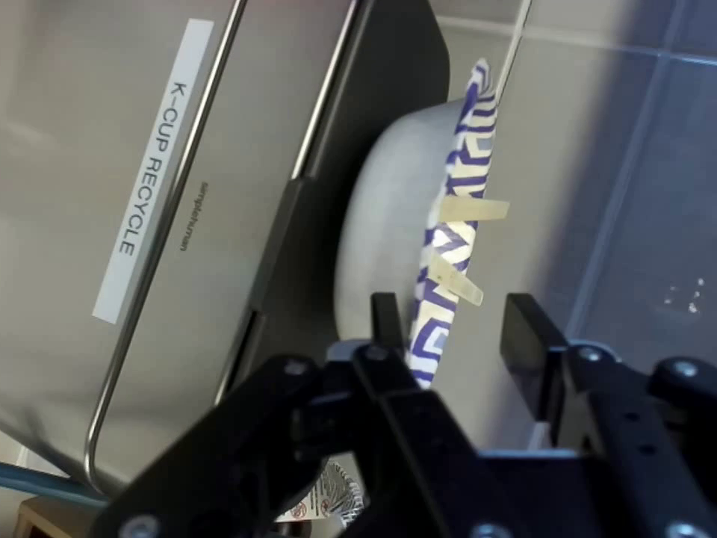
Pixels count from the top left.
1. Distance of the plate at pixel x=391, y=195 from the lens?
18.5 cm.
2. Estimate how far from the lens pixel x=16, y=169 is.
Roughly 23.1 cm.
3. Depth comparison between pixel x=518, y=114 and pixel x=570, y=379: which is farther?
Pixel x=518, y=114 is further.
4. pixel x=117, y=457 further from lens than pixel x=516, y=475
yep
